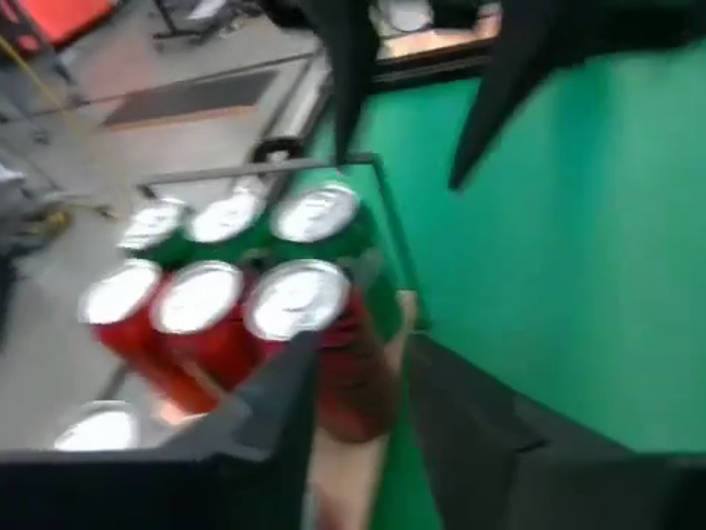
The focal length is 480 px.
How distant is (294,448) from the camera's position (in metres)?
0.072

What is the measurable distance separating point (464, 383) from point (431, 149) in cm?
53.4

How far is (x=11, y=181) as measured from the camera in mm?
2900

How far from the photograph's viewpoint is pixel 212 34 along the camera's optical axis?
3.800 m

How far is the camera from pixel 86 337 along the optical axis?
1.846 m

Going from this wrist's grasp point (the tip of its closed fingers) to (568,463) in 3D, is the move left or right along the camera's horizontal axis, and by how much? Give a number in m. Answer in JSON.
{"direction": "right", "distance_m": 0.021}

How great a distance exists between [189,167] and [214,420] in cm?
265.8

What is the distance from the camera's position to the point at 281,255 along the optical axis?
294 millimetres

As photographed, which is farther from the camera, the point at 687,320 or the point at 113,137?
the point at 113,137

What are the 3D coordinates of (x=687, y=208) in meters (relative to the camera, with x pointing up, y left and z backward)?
(0.048, -0.280, -0.420)

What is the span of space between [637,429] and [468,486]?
300 mm

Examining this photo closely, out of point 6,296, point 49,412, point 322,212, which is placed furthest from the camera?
point 6,296

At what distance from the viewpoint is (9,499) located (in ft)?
0.107

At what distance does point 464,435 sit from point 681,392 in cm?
32.0

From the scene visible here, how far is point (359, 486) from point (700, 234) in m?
0.333

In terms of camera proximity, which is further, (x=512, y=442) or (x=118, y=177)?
(x=118, y=177)

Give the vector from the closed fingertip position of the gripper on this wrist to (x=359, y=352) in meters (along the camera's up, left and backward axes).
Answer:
(-0.026, -0.001, -0.143)

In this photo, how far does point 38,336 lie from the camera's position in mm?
1942

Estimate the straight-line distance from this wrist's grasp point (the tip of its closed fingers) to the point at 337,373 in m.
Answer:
0.146

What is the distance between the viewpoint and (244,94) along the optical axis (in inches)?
113.87

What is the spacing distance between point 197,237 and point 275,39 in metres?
3.454

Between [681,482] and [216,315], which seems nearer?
[681,482]

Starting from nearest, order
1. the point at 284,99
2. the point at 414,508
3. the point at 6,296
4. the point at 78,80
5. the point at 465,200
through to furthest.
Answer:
the point at 414,508, the point at 465,200, the point at 6,296, the point at 284,99, the point at 78,80

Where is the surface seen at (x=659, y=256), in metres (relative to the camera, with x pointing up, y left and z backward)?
(0.006, -0.243, -0.396)

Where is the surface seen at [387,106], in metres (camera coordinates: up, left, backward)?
(0.223, -0.047, -0.680)

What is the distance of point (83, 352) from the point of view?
1796 mm

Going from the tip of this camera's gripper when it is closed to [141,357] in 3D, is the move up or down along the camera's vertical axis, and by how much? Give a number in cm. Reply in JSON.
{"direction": "down", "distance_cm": 4.0}
